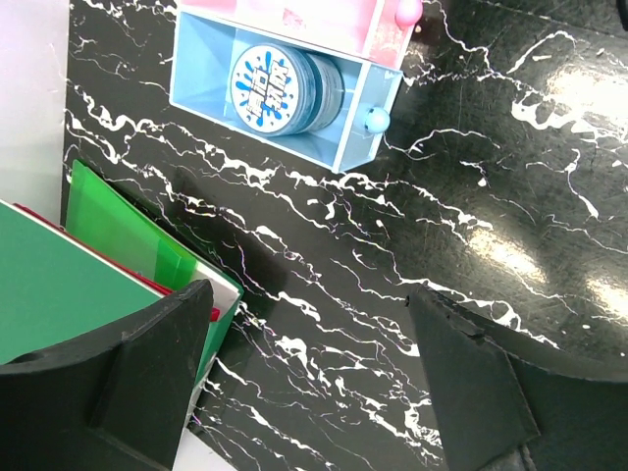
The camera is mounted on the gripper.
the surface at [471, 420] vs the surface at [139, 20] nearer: the surface at [471, 420]
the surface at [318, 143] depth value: 12.5 in
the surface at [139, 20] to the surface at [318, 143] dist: 10.3 in
